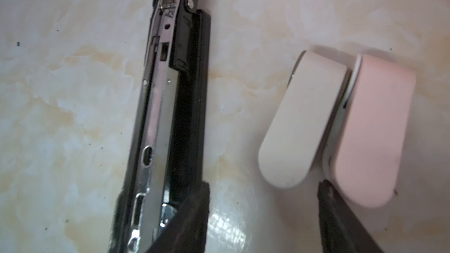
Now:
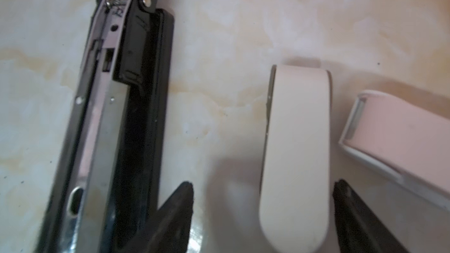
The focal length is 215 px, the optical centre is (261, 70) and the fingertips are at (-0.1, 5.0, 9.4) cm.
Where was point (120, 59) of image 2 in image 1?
[173, 50]
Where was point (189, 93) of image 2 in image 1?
[224, 78]
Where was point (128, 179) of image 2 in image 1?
[179, 146]
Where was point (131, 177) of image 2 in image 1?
[182, 145]
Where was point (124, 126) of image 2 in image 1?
[176, 104]
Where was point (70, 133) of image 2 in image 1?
[139, 107]
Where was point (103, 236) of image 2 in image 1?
[165, 186]
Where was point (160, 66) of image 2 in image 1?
[201, 57]
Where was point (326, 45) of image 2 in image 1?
[342, 34]
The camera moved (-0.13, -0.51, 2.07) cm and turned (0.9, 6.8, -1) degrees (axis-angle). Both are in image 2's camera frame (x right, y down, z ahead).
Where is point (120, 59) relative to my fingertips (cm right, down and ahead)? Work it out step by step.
Same point in image 1: (173, 50)
Lens distortion: small
Corrected for the turn = (173, 50) rotated by (-0.9, -6.8, 1) degrees = (142, 50)
Parallax in x = 142 - 120 = 22 px
Pixels from centre = 142 - 261 = -119 px
Depth = (focal length * move right - pixels from centre * move ahead) / parallax = (215 * (-0.13) - (-119) * 2.07) / 22 = (-27.95 - (-246.33)) / 22 = 218.38 / 22 = 9.9 cm
Right of the camera = (x - centre x) * depth / focal length = (120 - 261) * 9.9 / 215 = -6.5 cm
Down from the camera = (y - centre y) * depth / focal length = (59 - 70) * 9.9 / 215 = -0.5 cm
From the fingertips = (right, down, depth) - fingertips = (-6.5, -0.5, 9.9) - (-0.1, 5.0, 9.4) = (-6.4, -5.5, 0.5) cm
Would closing now pinch that exact spot? no
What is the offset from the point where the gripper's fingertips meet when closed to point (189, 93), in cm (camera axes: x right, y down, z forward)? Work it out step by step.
Same point in image 1: (224, 78)
Lens distortion: small, but non-square pixels can throw off triangulation
Estimated depth: about 12.1 cm
Right of the camera = (x - centre x) * depth / focal length = (189 - 261) * 12.1 / 215 = -4.1 cm
Down from the camera = (y - centre y) * depth / focal length = (93 - 70) * 12.1 / 215 = 1.3 cm
From the fingertips = (right, down, depth) - fingertips = (-4.1, 1.3, 12.1) - (-0.1, 5.0, 9.4) = (-4.0, -3.7, 2.7) cm
Would closing now pinch that exact spot? no
